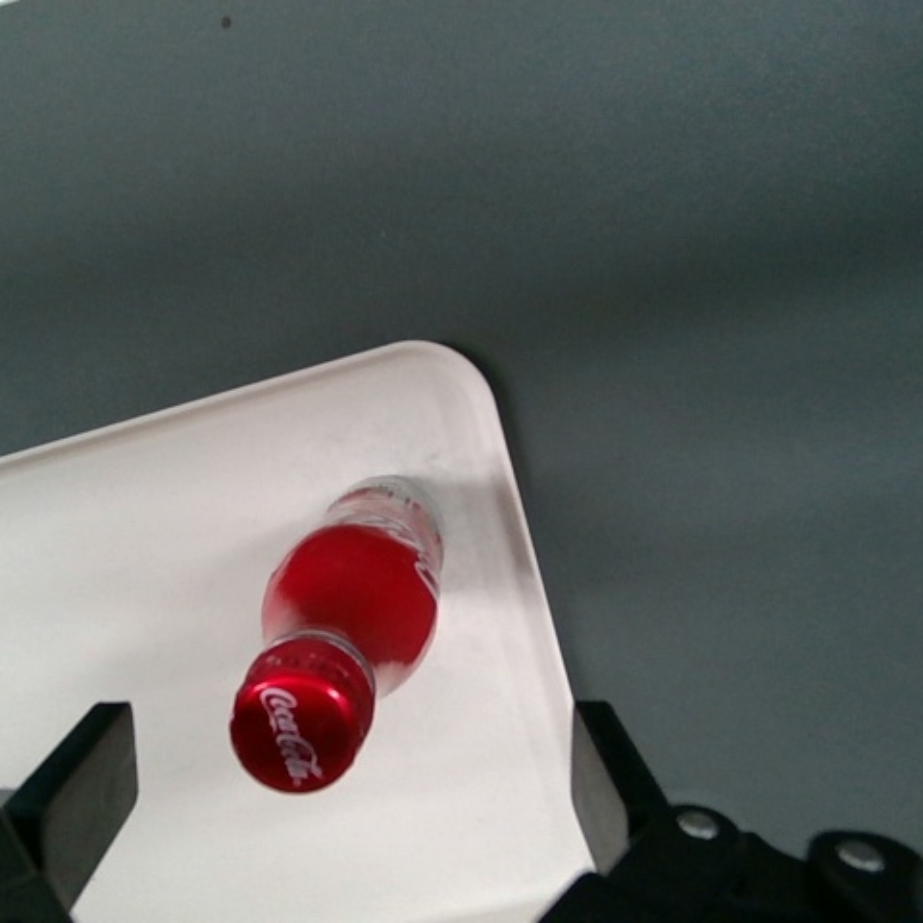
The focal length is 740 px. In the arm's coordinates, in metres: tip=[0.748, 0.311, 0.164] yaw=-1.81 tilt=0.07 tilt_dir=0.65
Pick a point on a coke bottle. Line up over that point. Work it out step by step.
Coke bottle: pixel (347, 625)
Where the gripper would land: (344, 717)
Gap right in the image ≈ -0.003 m
Gap up in the image ≈ 0.011 m
Image right, in the arm's axes = (cos(yaw), sin(yaw)) = (cos(-1.81), sin(-1.81)) = (-0.237, -0.972)
Image up, in the arm's axes = (-sin(yaw), cos(yaw)) = (0.972, -0.237)
Move = gap right * image right + gap up * image up = -0.003 * (-0.237, -0.972) + 0.011 * (0.972, -0.237) = (0.011, 0.000) m
Target = tip + move = (0.748, 0.311) + (0.011, 0.000) = (0.759, 0.311) m
Distance to move = sqrt(0.011^2 + 0.000^2) = 0.011 m
Lined up to begin with (within 0.02 m)? 0.011 < 0.02, so yes
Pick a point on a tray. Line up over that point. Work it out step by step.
Tray: pixel (0, 614)
Where the gripper would land: (344, 717)
Gap right in the image ≈ -0.180 m
Gap up in the image ≈ -0.026 m, ignoring height (the point only appears above the landing spot because of the viewpoint)
Image right, in the arm's axes = (cos(yaw), sin(yaw)) = (cos(-1.81), sin(-1.81)) = (-0.237, -0.972)
Image up, in the arm's axes = (-sin(yaw), cos(yaw)) = (0.972, -0.237)
Move = gap right * image right + gap up * image up = -0.180 * (-0.237, -0.972) + (-0.026) * (0.972, -0.237) = (0.017, 0.181) m
Target = tip + move = (0.748, 0.311) + (0.017, 0.181) = (0.765, 0.492) m
Distance to move = sqrt(0.017^2 + 0.181^2) = 0.182 m
Lined up to begin with (within 0.02 m)? 0.182 >= 0.02, so no
